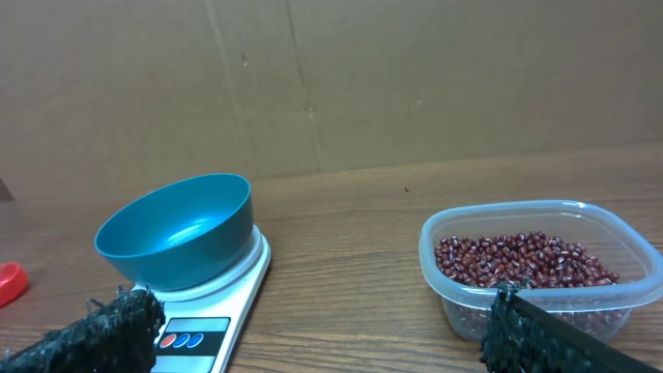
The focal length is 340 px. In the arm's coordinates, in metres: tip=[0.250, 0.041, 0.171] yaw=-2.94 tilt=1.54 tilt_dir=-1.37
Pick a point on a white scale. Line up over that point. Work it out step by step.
White scale: at (208, 309)
Where the gripper would land: below the picture
Offset right in the picture ≈ -0.151 m
Offset up in the picture ≈ 0.174 m
Picture right, in the arm's axes = (cos(yaw), sin(yaw)) = (cos(-2.94), sin(-2.94)) = (-0.980, -0.200)
Picture up, in the arm's axes = (-sin(yaw), cos(yaw)) = (0.200, -0.980)
Move = offset right * picture right + offset up * picture up = -0.151 * (-0.980, -0.200) + 0.174 * (0.200, -0.980) = (0.183, -0.140) m
New position = tip + move = (0.250, 0.041) + (0.183, -0.140) = (0.433, -0.099) m
Length of the move = sqrt(0.183^2 + (-0.140)^2) = 0.230 m
Lined up to begin with (within 0.02 m)? 0.230 >= 0.02, so no
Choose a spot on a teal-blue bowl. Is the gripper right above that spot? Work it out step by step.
Teal-blue bowl: at (201, 222)
Where the gripper would land: below the picture
Offset right in the picture ≈ -0.197 m
Offset up in the picture ≈ 0.307 m
Picture right, in the arm's axes = (cos(yaw), sin(yaw)) = (cos(-2.94), sin(-2.94)) = (-0.980, -0.200)
Picture up, in the arm's axes = (-sin(yaw), cos(yaw)) = (0.200, -0.980)
Move = offset right * picture right + offset up * picture up = -0.197 * (-0.980, -0.200) + 0.307 * (0.200, -0.980) = (0.254, -0.261) m
New position = tip + move = (0.250, 0.041) + (0.254, -0.261) = (0.504, -0.220) m
Length of the move = sqrt(0.254^2 + (-0.261)^2) = 0.364 m
Lined up (within 0.02 m)? 0.364 >= 0.02, so no
